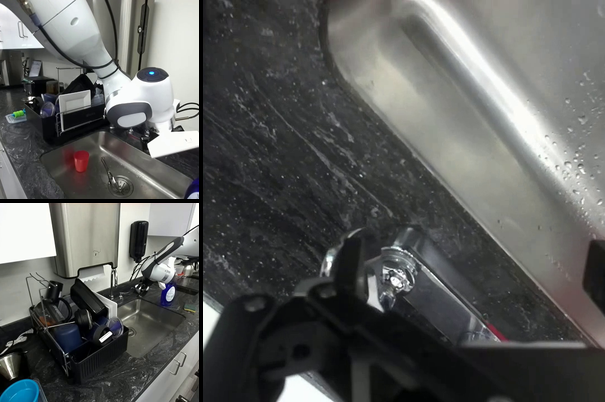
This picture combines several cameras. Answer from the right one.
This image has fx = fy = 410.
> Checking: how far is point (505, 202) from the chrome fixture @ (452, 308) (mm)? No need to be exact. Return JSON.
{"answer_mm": 94}
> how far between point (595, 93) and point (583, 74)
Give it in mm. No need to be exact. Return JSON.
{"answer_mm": 19}
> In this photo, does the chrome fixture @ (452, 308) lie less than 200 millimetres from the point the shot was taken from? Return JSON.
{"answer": false}
